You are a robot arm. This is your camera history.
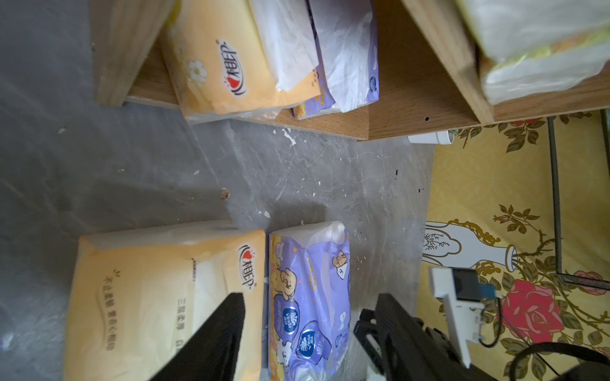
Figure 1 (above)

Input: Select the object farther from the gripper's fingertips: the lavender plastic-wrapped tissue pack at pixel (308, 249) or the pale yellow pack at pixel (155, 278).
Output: lavender plastic-wrapped tissue pack
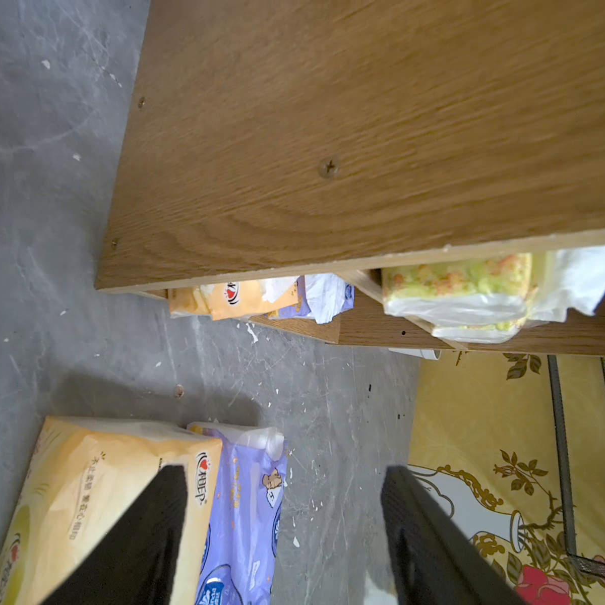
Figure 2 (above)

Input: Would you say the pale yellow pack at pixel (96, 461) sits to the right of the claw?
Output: no
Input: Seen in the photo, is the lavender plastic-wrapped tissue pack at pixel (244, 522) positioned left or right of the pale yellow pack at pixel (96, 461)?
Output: right
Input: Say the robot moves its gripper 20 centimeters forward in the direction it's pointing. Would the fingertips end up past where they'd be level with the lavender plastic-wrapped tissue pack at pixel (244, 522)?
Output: yes
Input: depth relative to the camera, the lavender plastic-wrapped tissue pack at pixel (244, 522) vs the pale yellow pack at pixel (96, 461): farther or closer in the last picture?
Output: farther
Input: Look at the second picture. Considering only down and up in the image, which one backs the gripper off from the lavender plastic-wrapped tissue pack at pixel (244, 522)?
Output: up
